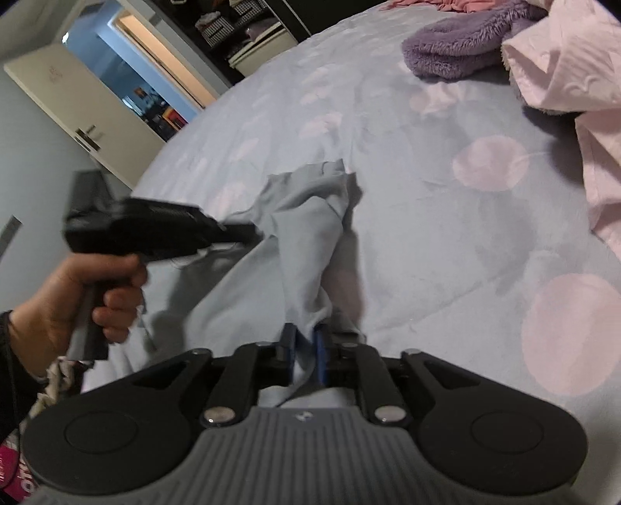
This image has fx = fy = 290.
(1) What is the distance between the camera and pixel column 425, row 267 in cm? Return JSON.
Solution: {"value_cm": 18.4}
(2) What's the distance from my viewpoint to pixel column 98, row 100 in cm? Return JSON.
Solution: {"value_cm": 169.9}
(3) Which lies at a shorter distance from the camera: pixel column 261, row 447 or pixel column 59, row 220? Return JSON.
Solution: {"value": "pixel column 261, row 447"}
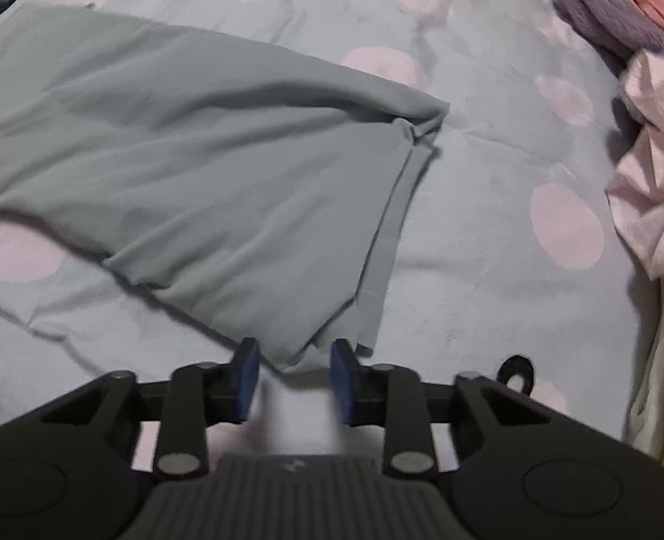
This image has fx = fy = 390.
(4) What is the distance between the camera and pixel column 416, row 176 in cm? Return JSON.
Solution: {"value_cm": 25.6}
(5) What's the distance from my viewpoint to pixel column 395, row 1 in cm? Return JSON.
Solution: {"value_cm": 33.7}
(6) Which lies at a shorter distance from the camera: pixel column 229, row 296 or pixel column 31, row 3? Return JSON.
Solution: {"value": "pixel column 229, row 296"}
